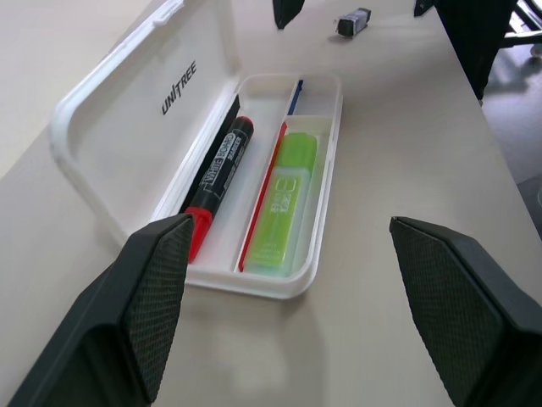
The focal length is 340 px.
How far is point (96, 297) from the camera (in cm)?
6.1
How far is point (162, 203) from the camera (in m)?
0.190
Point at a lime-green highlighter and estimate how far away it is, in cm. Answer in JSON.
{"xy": [272, 248], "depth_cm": 16.2}
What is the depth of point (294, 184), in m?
0.185
